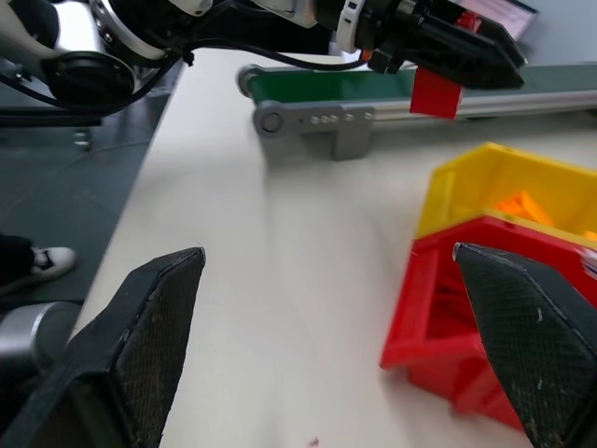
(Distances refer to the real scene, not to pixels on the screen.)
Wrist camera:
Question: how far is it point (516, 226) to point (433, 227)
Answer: I get 62 millimetres.

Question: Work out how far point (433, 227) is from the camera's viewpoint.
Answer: Point (433, 227) sits about 294 millimetres away.

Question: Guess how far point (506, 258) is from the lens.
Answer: Roughly 83 millimetres from the viewpoint.

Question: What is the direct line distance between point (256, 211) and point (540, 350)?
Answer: About 303 millimetres, straight-line.

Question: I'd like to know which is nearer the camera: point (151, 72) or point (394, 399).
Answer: Point (394, 399) is nearer the lens.

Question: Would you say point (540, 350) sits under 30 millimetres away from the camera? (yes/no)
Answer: no

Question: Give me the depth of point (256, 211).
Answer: I'd estimate 358 millimetres.

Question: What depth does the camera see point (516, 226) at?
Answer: The camera is 244 millimetres from point (516, 226).

